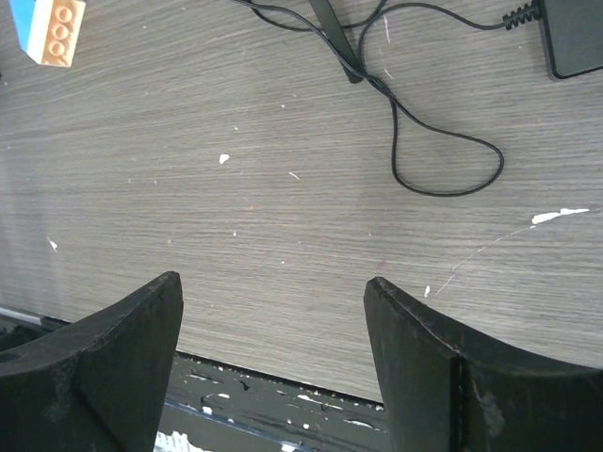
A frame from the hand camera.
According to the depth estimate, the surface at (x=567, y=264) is 24 centimeters from the camera.
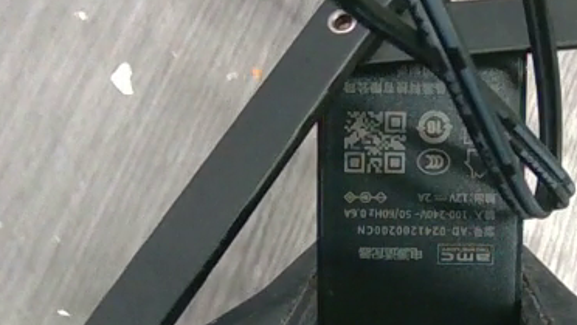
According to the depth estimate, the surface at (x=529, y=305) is 10 centimeters from the camera.
